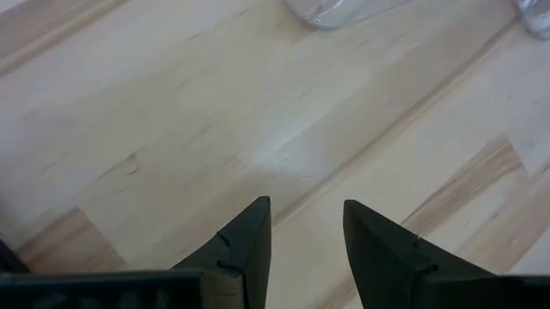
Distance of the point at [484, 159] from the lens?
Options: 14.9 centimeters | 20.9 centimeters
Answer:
20.9 centimeters
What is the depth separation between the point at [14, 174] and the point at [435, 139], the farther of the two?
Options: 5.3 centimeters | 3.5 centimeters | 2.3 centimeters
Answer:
5.3 centimeters
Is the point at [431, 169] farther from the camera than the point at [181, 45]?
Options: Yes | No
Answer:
Yes
